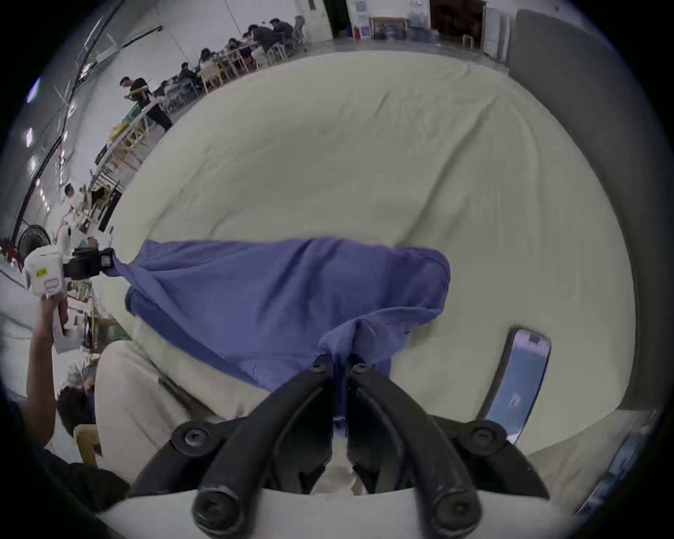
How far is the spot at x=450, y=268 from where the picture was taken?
197 millimeters
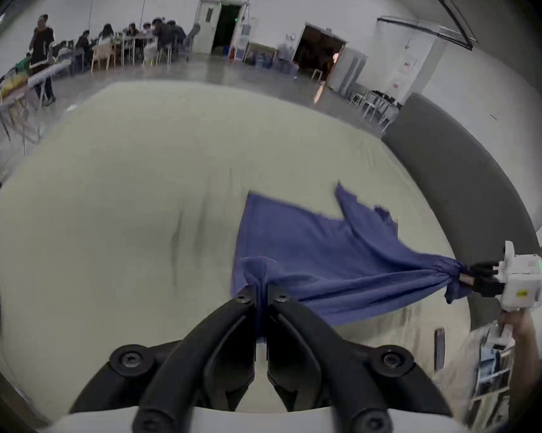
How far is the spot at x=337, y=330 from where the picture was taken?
288 millimeters
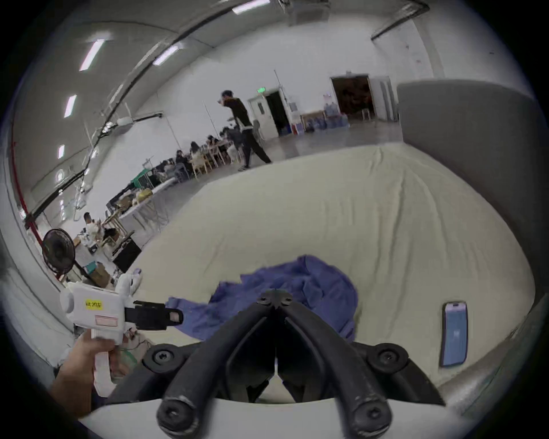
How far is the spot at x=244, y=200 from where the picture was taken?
935 millimeters
